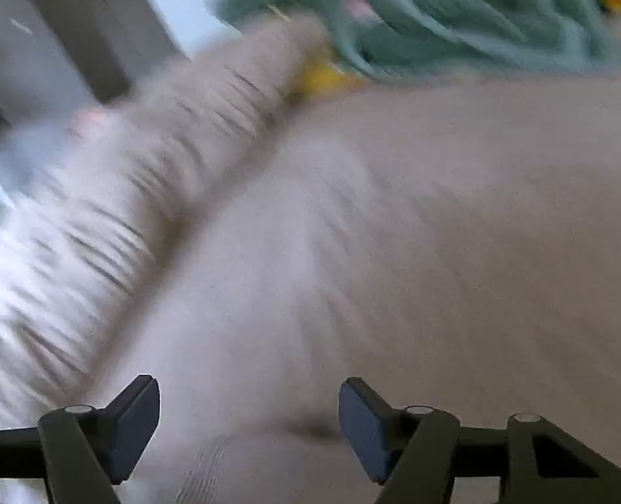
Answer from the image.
Input: Kindly provide the distance between the point at (570,420) and the bed seen at (471,235). I need it in centimeters. Roughly is fine. Tell me briefly.
Output: Estimated: 24 centimeters.
Input: quick q: the ribbed garment seen at (498,16) farther from cam than the point at (215,368)?
Output: yes
Input: how far away is the bed seen at (471,235) from the camera in this shot
I need it in centimeters. Roughly is fine. Tell me briefly.
Output: It's 49 centimeters away.
Input: Work out how far the green cloth seen at (438,12) is from the camera's viewpoint. I need it in centimeters. Roughly is fine. Tell me briefly.
Output: Depth: 83 centimeters.
